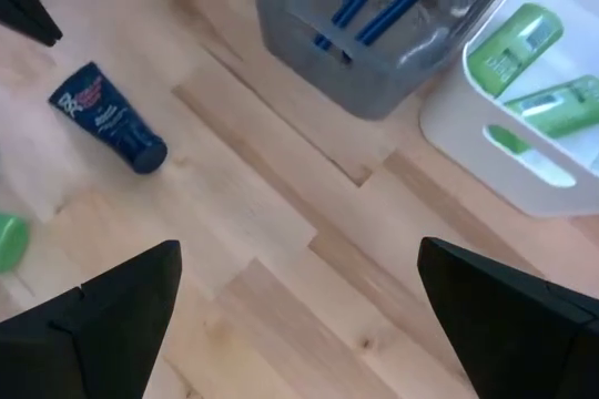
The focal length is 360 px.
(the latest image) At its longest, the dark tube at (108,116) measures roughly 3.4 inches.
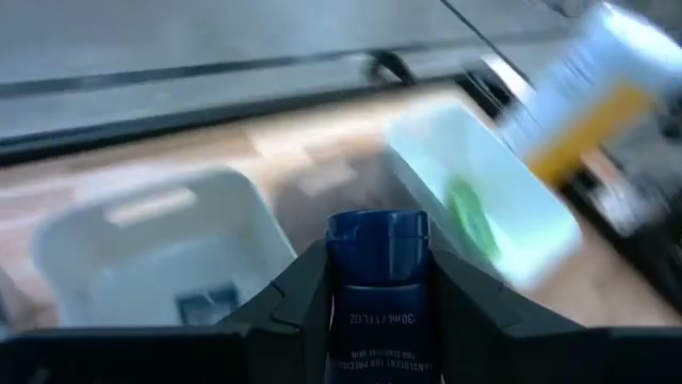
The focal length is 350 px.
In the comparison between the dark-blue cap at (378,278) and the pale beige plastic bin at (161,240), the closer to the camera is the dark-blue cap.
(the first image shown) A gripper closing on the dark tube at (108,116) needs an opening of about 1.3 inches.
